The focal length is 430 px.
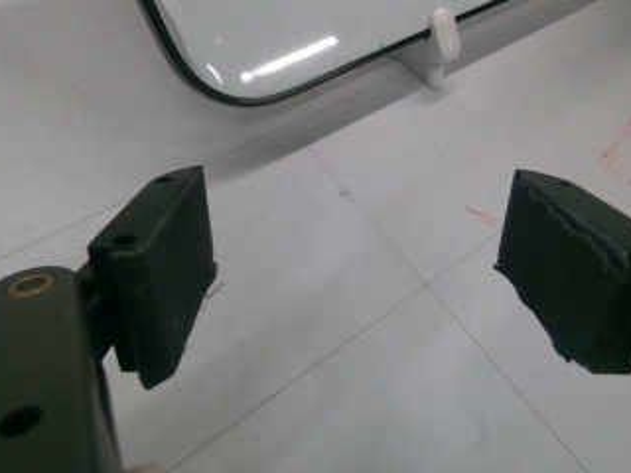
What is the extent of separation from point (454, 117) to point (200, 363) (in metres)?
0.15

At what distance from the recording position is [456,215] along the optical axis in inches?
6.85

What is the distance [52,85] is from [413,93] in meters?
0.17

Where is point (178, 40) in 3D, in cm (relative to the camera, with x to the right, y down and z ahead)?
(-4.5, -6.5, 14.2)

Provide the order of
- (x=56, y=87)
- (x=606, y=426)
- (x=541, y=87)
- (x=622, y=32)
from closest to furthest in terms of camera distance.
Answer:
(x=606, y=426)
(x=56, y=87)
(x=541, y=87)
(x=622, y=32)

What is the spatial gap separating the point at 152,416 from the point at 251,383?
0.100 feet

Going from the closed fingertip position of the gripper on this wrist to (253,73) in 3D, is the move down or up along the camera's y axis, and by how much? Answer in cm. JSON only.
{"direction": "up", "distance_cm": 5.5}

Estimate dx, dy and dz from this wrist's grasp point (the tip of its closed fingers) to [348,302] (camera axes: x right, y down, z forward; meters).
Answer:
(0.003, 0.028, 0.045)

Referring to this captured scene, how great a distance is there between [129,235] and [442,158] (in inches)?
5.79

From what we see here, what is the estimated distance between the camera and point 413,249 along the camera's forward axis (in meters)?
0.17

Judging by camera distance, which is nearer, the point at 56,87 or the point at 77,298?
the point at 77,298

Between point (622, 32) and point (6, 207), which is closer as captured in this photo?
point (6, 207)

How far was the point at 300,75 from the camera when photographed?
0.17 m

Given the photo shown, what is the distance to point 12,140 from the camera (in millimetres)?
178

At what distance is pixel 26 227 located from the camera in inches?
6.28

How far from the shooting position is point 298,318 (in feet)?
0.49

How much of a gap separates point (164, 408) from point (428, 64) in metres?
0.18

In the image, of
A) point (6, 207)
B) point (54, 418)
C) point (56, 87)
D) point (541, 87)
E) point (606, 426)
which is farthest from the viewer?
point (541, 87)

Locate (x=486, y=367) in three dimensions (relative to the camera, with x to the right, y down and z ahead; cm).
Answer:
(5.8, 4.5, 14.4)

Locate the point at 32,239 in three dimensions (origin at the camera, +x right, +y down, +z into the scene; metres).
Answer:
(-0.102, 0.001, 0.157)

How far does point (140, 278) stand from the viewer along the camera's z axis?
0.07m

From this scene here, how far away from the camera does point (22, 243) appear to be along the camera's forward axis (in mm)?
156

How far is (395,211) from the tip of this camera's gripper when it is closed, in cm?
7.0

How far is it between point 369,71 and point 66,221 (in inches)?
5.95

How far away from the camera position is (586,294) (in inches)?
3.03

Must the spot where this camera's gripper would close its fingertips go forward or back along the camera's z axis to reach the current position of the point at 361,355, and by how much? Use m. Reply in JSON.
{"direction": "forward", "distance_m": 0.036}
